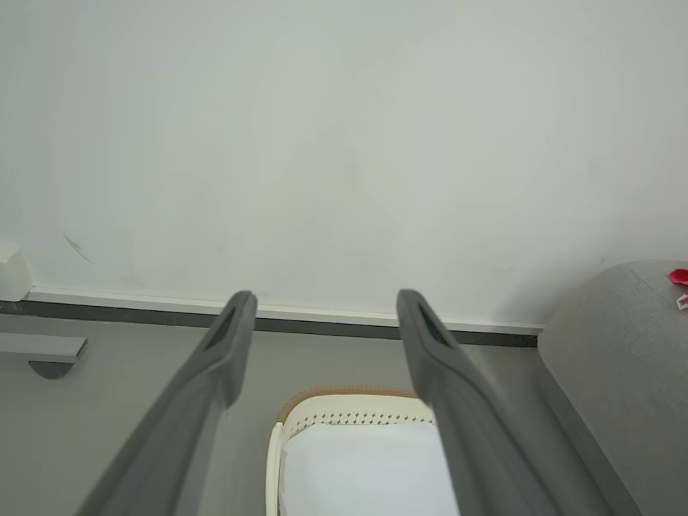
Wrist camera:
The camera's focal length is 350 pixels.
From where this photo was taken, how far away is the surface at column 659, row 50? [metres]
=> The surface at column 659, row 50 sits about 0.541 m away.
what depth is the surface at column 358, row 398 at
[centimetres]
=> The surface at column 358, row 398 sits about 49.7 cm away.
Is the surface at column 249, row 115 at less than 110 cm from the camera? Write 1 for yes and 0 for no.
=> 1
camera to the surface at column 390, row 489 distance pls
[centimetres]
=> Looks like 45.9 cm.
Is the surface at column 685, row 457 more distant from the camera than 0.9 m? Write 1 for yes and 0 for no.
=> 0
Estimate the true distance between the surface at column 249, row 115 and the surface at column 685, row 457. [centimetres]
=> 73.6 cm or so.
